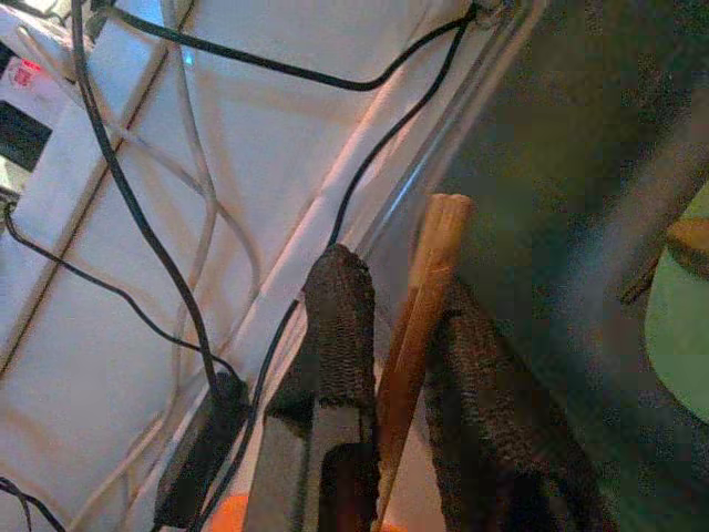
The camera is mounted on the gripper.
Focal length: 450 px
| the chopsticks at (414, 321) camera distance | 8.0cm |
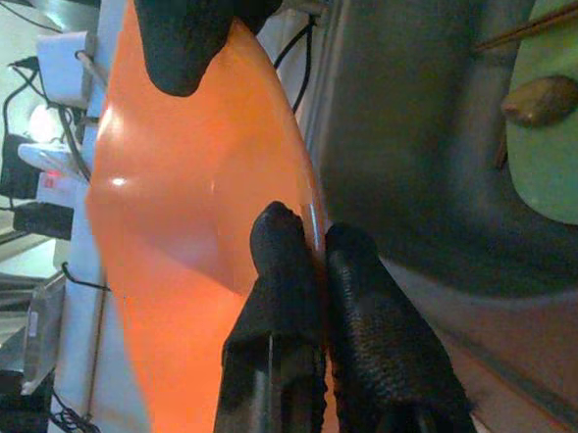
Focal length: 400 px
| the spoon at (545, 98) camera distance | 33.2cm |
